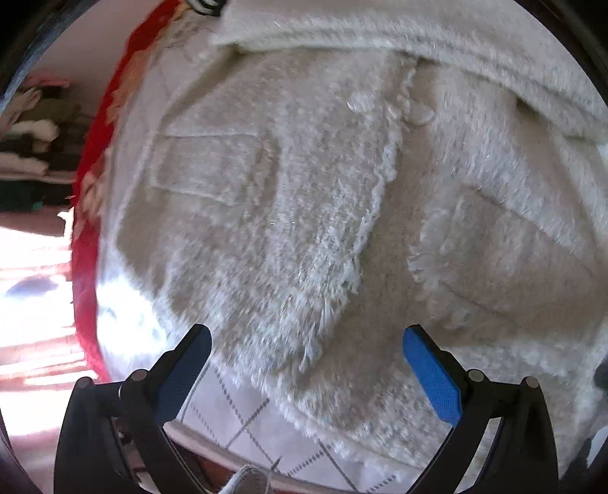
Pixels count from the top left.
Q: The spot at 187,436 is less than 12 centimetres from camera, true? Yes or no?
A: no
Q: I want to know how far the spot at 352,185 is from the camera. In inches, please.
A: 4.4 inches
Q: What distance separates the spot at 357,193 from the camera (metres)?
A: 0.110 metres
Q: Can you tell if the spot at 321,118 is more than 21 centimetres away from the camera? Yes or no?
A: no
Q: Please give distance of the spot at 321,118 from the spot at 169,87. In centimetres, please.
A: 25.1 centimetres
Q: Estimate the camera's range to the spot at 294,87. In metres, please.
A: 0.131 metres
